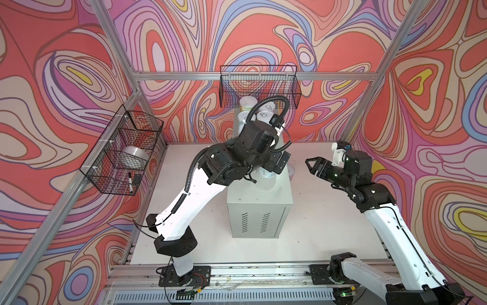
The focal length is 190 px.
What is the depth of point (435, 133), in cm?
65.8
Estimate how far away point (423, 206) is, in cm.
69.8
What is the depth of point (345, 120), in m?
1.164
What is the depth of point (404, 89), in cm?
78.9
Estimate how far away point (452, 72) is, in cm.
60.4
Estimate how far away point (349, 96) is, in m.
1.040
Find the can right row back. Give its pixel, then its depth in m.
(291, 170), 1.025 m
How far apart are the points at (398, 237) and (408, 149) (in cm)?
51.6
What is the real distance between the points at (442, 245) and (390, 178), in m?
0.299
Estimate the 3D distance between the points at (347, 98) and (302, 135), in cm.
33.2
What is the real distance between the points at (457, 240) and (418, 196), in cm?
17.3
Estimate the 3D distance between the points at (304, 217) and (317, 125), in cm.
60.1
